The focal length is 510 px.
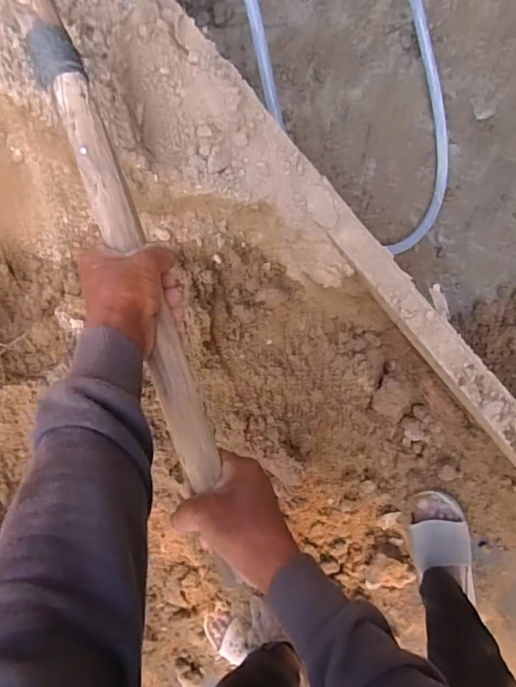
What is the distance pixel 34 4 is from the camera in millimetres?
492

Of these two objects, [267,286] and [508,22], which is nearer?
[267,286]

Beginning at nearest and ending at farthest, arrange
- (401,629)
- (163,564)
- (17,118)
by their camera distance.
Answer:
(17,118), (163,564), (401,629)

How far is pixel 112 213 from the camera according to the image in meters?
0.469

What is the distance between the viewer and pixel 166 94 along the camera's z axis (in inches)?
26.86

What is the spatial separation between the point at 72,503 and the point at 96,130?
0.350m

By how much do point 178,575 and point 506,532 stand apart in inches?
23.71

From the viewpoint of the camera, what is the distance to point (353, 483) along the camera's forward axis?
0.890m

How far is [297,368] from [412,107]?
0.554 meters

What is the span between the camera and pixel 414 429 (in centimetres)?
91.5

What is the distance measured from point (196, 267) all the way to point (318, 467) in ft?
1.293

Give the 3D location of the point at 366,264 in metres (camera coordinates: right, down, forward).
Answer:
(0.142, -0.101, 0.673)

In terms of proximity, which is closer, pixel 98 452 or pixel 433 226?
pixel 98 452

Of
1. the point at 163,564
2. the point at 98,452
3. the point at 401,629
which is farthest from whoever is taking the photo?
the point at 401,629

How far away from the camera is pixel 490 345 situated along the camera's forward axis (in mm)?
917

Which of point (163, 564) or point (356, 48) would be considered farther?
point (356, 48)

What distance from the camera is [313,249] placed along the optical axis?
2.362 ft

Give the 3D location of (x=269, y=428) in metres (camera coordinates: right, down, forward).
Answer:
(0.019, 0.134, 0.785)

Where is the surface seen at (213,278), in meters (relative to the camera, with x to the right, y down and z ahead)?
(-0.060, -0.089, 0.738)

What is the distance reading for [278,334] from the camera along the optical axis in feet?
2.631

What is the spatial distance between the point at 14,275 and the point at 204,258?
0.265 metres

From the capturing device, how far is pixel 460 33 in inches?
38.65

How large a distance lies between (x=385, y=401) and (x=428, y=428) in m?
0.144
